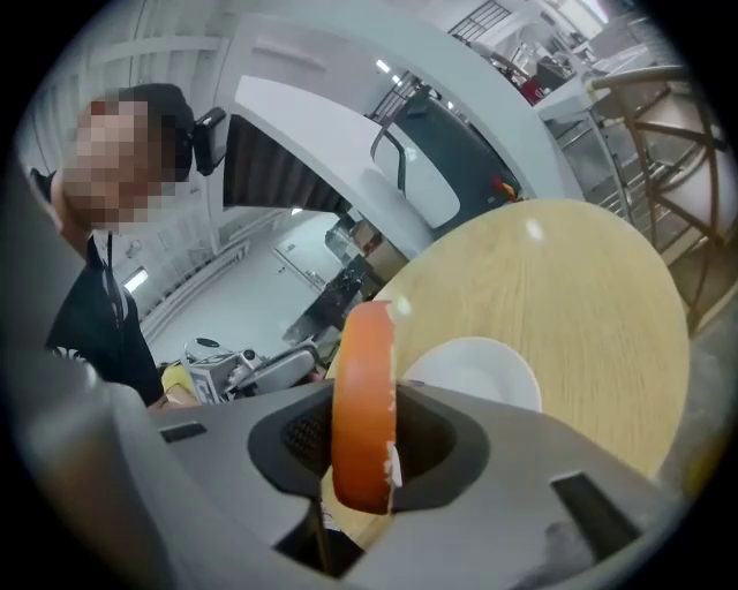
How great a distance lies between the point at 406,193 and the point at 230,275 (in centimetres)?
339.1

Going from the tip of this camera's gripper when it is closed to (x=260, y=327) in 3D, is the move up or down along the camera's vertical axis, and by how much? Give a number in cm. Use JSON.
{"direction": "down", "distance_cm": 56.5}

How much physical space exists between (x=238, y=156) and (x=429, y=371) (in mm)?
2584

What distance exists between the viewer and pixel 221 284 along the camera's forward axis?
269.7cm

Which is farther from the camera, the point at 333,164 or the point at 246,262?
the point at 246,262

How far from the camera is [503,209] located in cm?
28.8

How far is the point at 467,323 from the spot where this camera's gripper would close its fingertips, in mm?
156

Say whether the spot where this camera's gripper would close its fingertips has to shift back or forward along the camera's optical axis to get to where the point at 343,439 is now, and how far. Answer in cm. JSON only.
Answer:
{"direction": "back", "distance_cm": 3.9}

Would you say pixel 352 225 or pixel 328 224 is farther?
pixel 328 224

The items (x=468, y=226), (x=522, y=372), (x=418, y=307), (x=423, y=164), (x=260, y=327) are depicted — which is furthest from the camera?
(x=260, y=327)

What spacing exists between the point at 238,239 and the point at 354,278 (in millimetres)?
2769

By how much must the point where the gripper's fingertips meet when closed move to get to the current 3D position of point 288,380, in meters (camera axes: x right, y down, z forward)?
(-0.081, 0.042, 0.063)

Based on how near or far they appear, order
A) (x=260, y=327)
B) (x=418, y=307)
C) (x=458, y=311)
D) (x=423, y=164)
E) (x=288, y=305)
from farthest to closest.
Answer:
(x=288, y=305), (x=260, y=327), (x=423, y=164), (x=418, y=307), (x=458, y=311)

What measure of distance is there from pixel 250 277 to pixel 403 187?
3.239 meters

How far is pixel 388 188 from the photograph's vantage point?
1.353 m

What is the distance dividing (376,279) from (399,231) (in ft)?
1.226

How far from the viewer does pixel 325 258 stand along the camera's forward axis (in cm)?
417.7

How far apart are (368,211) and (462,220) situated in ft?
2.154

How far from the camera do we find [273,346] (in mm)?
2872

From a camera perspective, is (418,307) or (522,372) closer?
(522,372)

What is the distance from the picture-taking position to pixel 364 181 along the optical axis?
1.185 metres

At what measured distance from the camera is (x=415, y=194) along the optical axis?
1.135 metres

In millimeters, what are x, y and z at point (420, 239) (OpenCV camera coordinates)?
(392, -423, 1280)

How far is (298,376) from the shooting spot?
0.566ft

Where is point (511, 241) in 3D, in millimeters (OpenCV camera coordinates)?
(216, -80, 217)

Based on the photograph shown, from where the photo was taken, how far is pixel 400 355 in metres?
0.260

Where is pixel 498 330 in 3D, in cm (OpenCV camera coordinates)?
(13.1, 3.7, 15.1)
